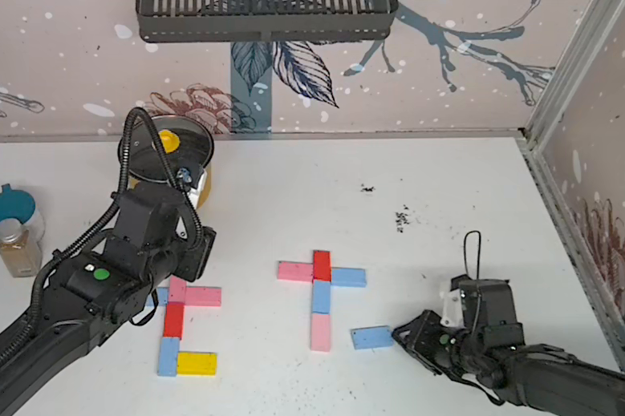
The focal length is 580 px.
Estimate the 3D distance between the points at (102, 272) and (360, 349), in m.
0.509
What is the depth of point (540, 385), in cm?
62.2
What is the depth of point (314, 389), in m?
0.888
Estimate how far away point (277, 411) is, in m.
0.868
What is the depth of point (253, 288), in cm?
99.4
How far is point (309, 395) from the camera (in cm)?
88.4
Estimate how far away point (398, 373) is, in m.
0.903
